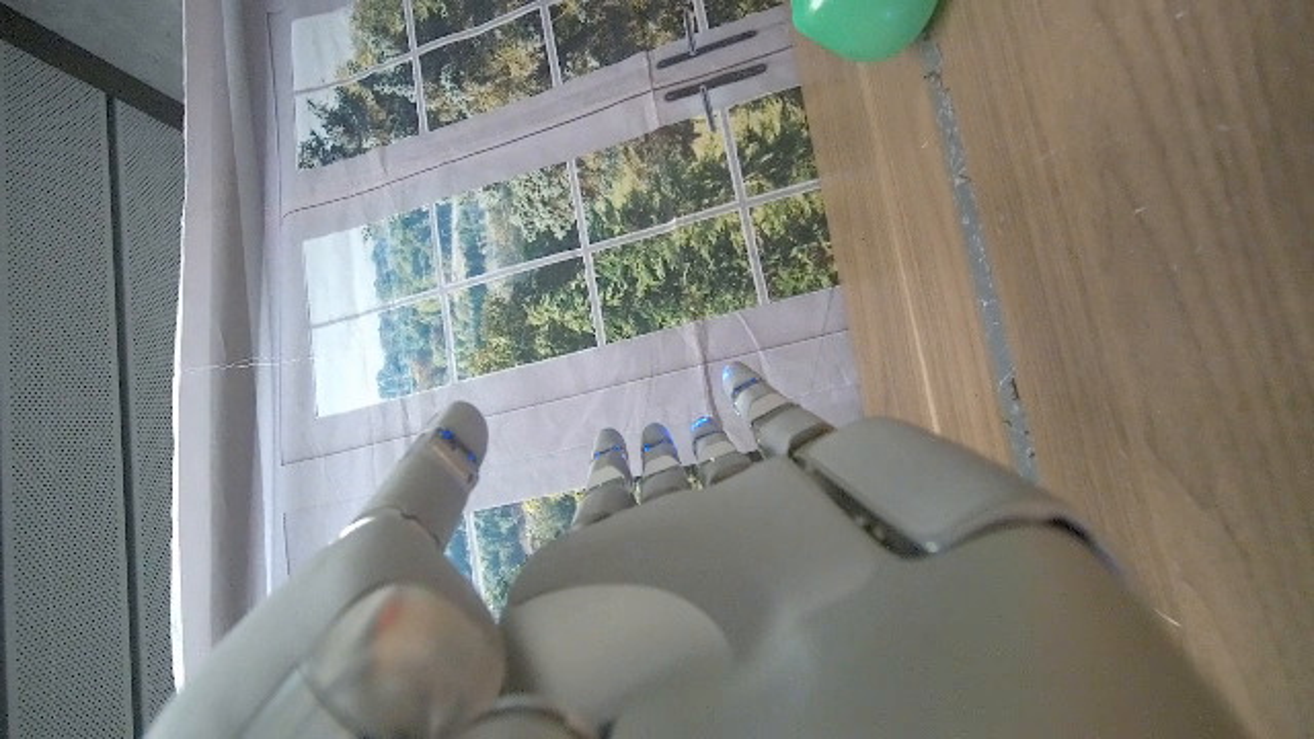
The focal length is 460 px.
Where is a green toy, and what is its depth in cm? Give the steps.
Pixel: (865, 29)
Edge pixels: (799, 30), (920, 30)
Span in pixels = 920 − 799 = 121 px
True span ≈ 6.3 cm
Distance from the camera = focal length × true span ÷ span in pixels = 460 × 6.3 ÷ 121 = 24.0 cm
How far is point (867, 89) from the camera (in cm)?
36.4
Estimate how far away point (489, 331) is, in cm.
57.9
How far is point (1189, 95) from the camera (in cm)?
13.9
